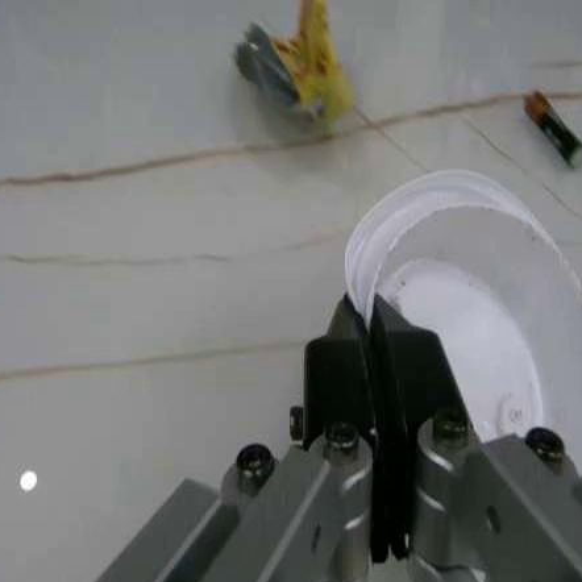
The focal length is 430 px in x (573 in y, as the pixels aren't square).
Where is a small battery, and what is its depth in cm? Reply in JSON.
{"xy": [556, 128], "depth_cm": 22.2}
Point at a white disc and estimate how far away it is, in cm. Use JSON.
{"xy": [493, 328], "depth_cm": 15.9}
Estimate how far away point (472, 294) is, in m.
0.162
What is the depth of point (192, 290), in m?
0.183
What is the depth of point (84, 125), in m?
0.251
